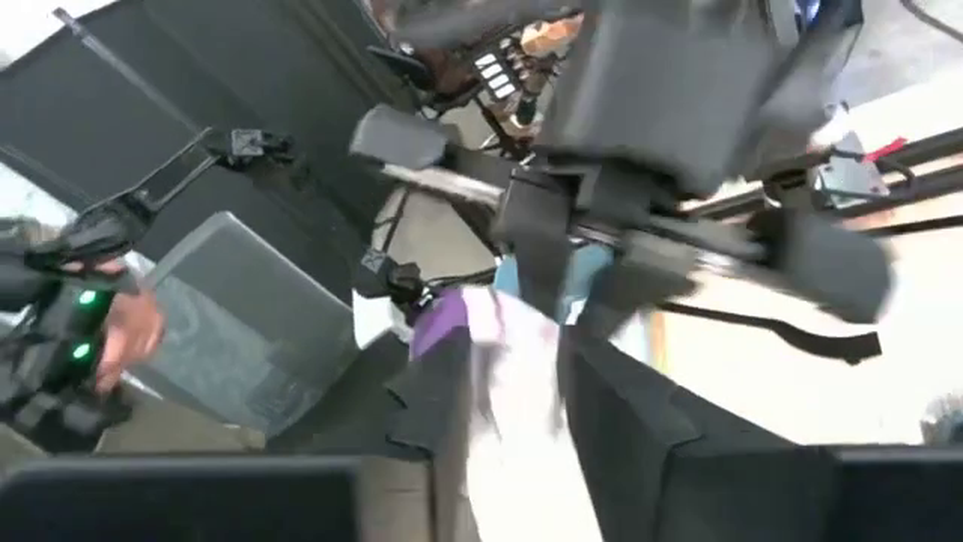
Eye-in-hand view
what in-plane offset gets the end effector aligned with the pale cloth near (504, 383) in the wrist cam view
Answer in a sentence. Depth aside, aligning with the pale cloth near (504, 383) needs a move of 0.2 inches to the left and 0.4 inches down.
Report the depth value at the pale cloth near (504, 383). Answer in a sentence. Relative to the camera, the pale cloth near (504, 383) sits at a depth of 4.6 inches.
